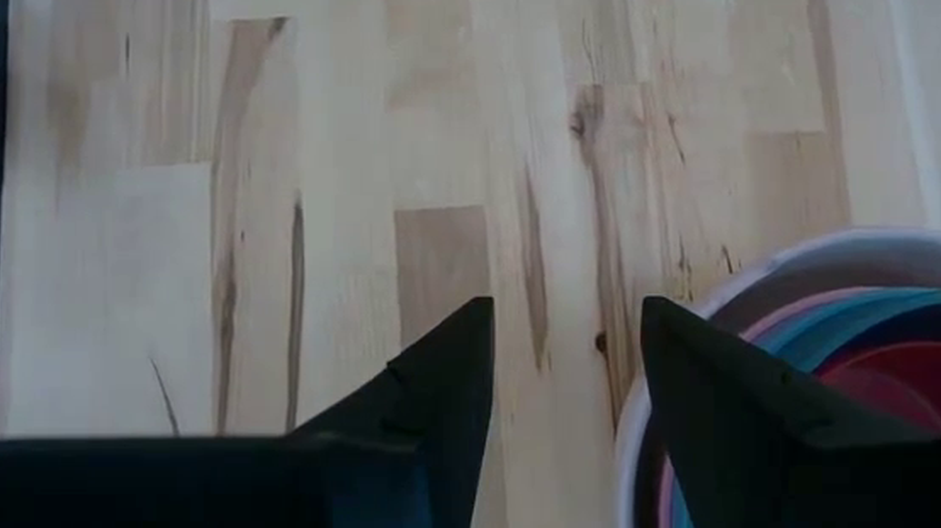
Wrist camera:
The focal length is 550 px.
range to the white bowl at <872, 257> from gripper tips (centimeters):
13
